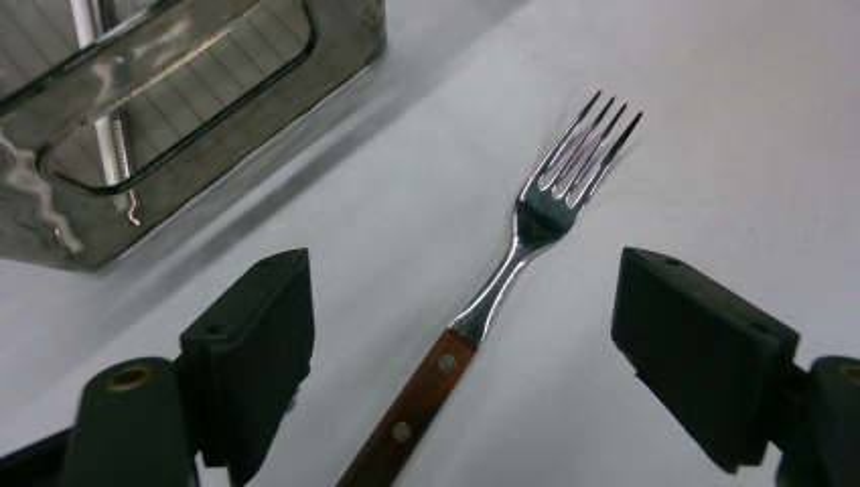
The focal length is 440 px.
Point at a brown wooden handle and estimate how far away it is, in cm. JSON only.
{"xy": [396, 437], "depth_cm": 14.5}
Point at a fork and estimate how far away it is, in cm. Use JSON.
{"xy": [562, 183], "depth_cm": 17.4}
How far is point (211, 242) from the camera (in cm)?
16.4
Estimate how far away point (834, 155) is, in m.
0.18
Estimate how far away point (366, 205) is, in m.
0.17
